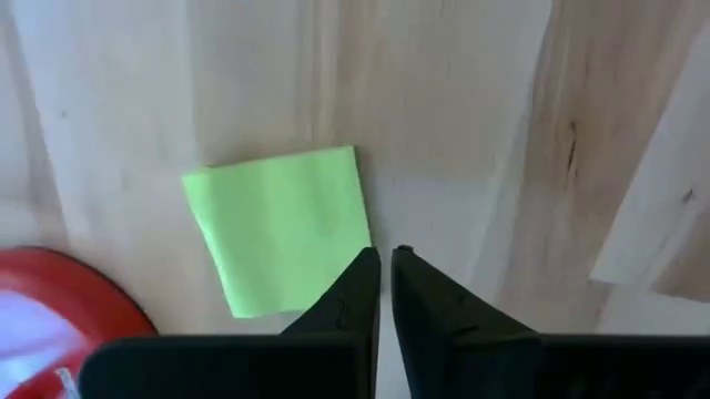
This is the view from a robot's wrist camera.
1. Find the distance between point column 388, row 315 and point column 656, row 234. I need it in mm. Use a full sentence.
Point column 656, row 234 lies at a distance from point column 388, row 315 of about 116 mm.
2. For this image, determine the depth of point column 33, row 52. I need it in mm. Use a full sentence.
The camera sees point column 33, row 52 at a depth of 164 mm.
3. Is the distance from the camera to point column 208, row 272 smaller than the distance from the camera to point column 656, row 234?
No
4. What depth would a depth sensor at the camera report for point column 388, row 315 in mm? Use a full sentence.
The distance from the camera to point column 388, row 315 is 178 mm.
5. Which has the lower depth value, point column 407, row 290 or point column 497, row 299? Use a full sentence.
Of point column 407, row 290 and point column 497, row 299, the shallower in depth is point column 407, row 290.
6. 90 mm: is point column 293, row 311 farther than that from the camera?
Yes
7. Give an estimate of the distance between point column 293, row 311 and point column 208, row 272. I need it in mm. Use a full sentence.
As the crow flies, point column 293, row 311 to point column 208, row 272 is 51 mm.
